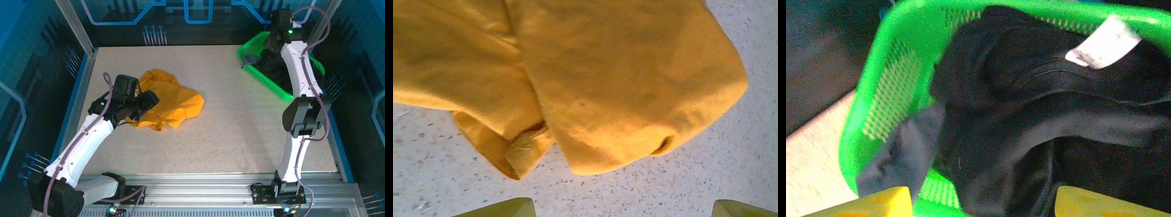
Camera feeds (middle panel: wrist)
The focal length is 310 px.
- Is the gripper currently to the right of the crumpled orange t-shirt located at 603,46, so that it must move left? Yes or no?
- yes
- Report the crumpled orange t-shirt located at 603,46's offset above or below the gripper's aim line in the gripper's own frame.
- That's 3 mm up, gripper frame.
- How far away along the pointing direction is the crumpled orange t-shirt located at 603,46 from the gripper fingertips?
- I'd say 162 mm.
